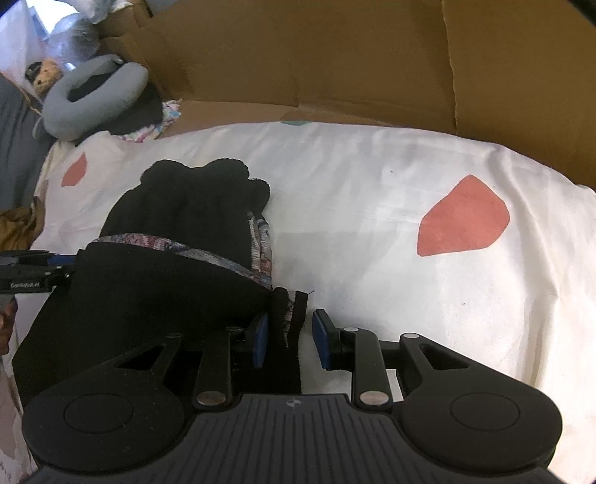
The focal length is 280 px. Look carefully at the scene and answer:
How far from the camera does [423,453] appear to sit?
0.038 metres

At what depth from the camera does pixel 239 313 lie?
132 millimetres

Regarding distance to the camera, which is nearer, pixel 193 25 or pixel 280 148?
pixel 280 148

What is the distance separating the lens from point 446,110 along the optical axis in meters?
0.210

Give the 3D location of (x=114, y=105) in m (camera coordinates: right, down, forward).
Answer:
(-0.344, -0.280, 0.388)

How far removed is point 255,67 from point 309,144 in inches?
7.56

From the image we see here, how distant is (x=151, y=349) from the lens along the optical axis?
7.5 centimetres

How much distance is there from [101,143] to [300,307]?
466mm

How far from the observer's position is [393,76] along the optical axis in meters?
0.221

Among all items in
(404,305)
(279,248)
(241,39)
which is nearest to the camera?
(404,305)

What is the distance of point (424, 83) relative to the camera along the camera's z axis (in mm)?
204

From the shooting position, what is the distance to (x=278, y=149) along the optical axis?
0.264m

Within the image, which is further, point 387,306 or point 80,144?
point 80,144

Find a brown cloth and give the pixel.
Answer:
(18, 223)

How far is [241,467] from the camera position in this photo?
0.119 ft

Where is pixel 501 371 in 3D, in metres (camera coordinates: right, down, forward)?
(0.108, 0.062, 0.105)

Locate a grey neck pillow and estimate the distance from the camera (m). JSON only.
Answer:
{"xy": [92, 96], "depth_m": 0.372}

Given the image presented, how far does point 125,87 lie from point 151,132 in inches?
4.69

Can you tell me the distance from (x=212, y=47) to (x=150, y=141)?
18.5 centimetres
